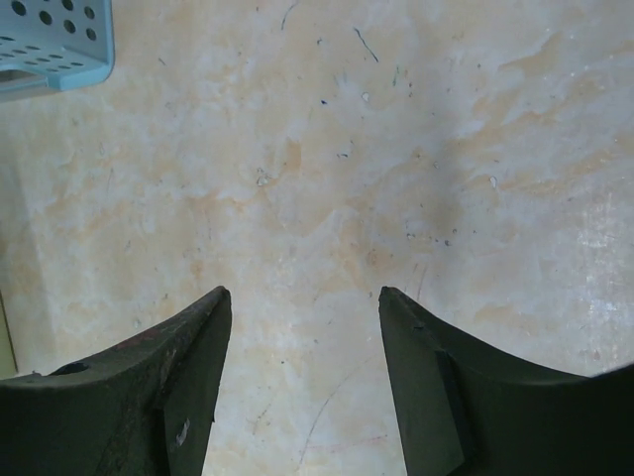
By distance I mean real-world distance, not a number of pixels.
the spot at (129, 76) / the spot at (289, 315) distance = 21.6 cm
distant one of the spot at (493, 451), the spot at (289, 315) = the spot at (289, 315)
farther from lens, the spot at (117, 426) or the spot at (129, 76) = the spot at (129, 76)
